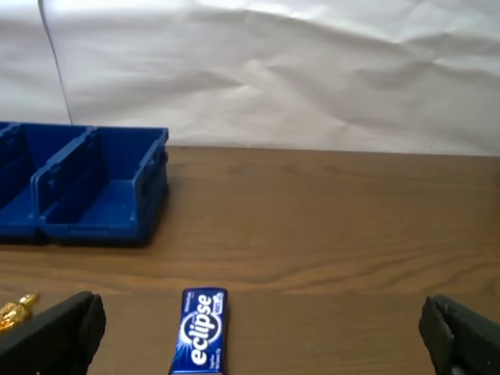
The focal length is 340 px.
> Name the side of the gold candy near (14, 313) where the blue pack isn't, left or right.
Left
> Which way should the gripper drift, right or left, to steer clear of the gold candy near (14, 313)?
Right
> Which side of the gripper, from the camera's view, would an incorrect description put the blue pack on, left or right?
Right
